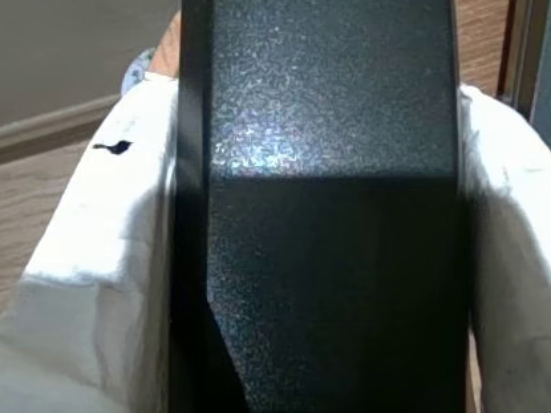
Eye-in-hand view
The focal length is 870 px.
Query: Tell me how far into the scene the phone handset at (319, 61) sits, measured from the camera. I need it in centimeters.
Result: The phone handset at (319, 61) lies at roughly 9.8 cm from the camera.
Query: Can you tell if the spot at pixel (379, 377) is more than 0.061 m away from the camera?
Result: yep
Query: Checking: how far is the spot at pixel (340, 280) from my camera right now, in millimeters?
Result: In camera coordinates, the spot at pixel (340, 280) has a depth of 93 mm.
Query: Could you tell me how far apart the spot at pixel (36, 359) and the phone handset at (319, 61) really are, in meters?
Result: Measured point to point, the spot at pixel (36, 359) and the phone handset at (319, 61) are 0.047 m apart.
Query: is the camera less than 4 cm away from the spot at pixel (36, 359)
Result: nope
